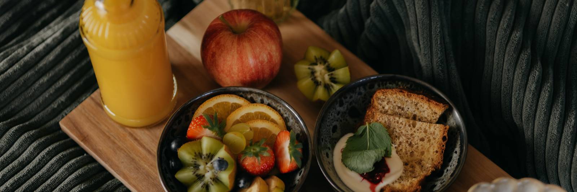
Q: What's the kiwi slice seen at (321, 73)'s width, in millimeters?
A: around 53 mm
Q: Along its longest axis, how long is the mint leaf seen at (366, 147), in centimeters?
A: around 5 cm
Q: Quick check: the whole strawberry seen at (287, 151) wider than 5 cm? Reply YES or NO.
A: NO
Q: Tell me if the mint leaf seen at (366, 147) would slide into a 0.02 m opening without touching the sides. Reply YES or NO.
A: NO
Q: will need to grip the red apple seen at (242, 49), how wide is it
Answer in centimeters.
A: around 8 cm
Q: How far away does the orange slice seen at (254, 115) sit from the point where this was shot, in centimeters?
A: around 75 cm
